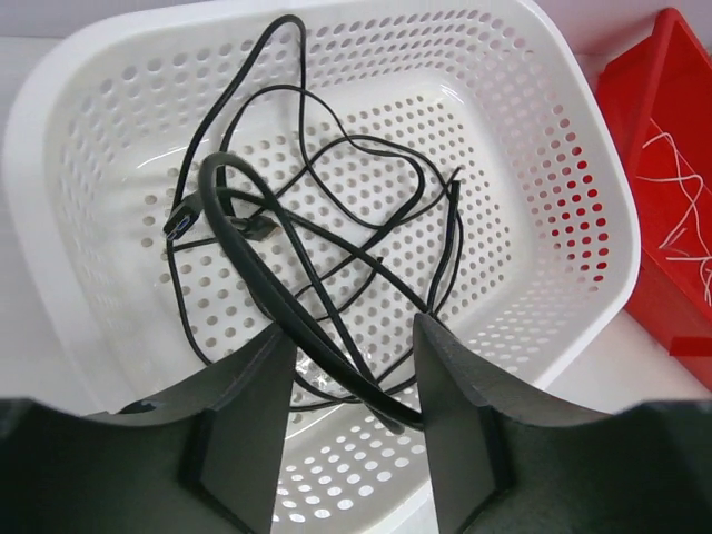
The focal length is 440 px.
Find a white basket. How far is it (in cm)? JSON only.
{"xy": [475, 82], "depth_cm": 35.8}
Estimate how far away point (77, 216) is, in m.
0.18
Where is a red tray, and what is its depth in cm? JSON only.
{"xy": [653, 95], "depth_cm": 39.1}
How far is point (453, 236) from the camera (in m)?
0.33
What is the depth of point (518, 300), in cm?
34.9
